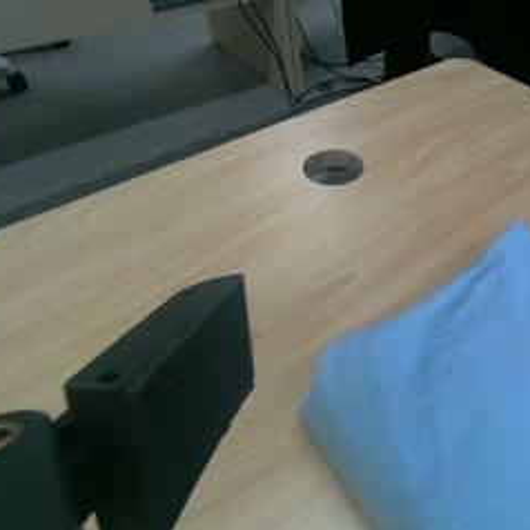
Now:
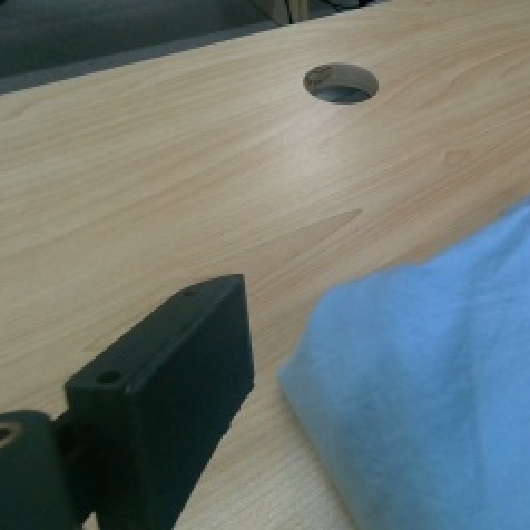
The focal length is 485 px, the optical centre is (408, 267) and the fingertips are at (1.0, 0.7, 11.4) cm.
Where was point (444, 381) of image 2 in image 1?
[413, 401]
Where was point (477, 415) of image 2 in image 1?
[437, 423]
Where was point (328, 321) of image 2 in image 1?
[332, 364]
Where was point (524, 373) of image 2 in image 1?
[471, 392]
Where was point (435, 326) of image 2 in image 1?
[404, 363]
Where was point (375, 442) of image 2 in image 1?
[367, 445]
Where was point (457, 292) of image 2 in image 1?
[420, 338]
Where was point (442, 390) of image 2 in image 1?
[411, 407]
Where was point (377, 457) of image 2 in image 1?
[369, 456]
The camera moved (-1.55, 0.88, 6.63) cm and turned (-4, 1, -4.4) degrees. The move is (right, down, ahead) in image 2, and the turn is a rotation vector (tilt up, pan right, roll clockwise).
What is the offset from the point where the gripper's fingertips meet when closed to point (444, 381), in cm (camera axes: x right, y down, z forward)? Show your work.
Match in image 1: (413, 401)
Lens distortion: small
Without the rotation = (413, 401) rotated by (4, -1, 4.4) degrees = (396, 365)
Shift in x = 396 - 444 = -48 px
Pixels from centre = 396 - 408 = -12 px
Depth = (focal length · move right - pixels from centre · move ahead) / shift = (485 · (-1.55) - (-12) · 6.63) / (-48) = (-751.75 - (-79.56)) / (-48) = -672.19 / (-48) = 14.0 cm
Right of the camera = (x - centre x) · depth / focal length = (444 - 408) · 14.0 / 485 = 1.0 cm
Down from the camera = (y - centre y) · depth / focal length = (381 - 267) · 14.0 / 485 = 3.3 cm
Offset = (right, down, depth) - fingertips = (1.0, 3.3, 14.0) - (1.0, 0.7, 11.4) = (0.0, 2.6, 2.6) cm
Between the fingers? no
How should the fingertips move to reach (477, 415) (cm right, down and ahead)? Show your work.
Match in image 1: (437, 423)
Lens distortion: small
Without the rotation = (437, 423) rotated by (4, -1, 4.4) degrees = (418, 388)
Shift in x = 418 - 477 = -59 px
Pixels from centre = 418 - 408 = 10 px
Depth = (focal length · move right - pixels from centre · move ahead) / shift = (485 · (-1.55) - 10 · 6.63) / (-59) = (-751.75 - 66.3) / (-59) = -818.05 / (-59) = 13.9 cm
Right of the camera = (x - centre x) · depth / focal length = (477 - 408) · 13.9 / 485 = 2.0 cm
Down from the camera = (y - centre y) · depth / focal length = (415 - 267) · 13.9 / 485 = 4.2 cm
Offset = (right, down, depth) - fingertips = (2.0, 4.2, 13.9) - (1.0, 0.7, 11.4) = (1.0, 3.5, 2.5) cm
Between the fingers? no
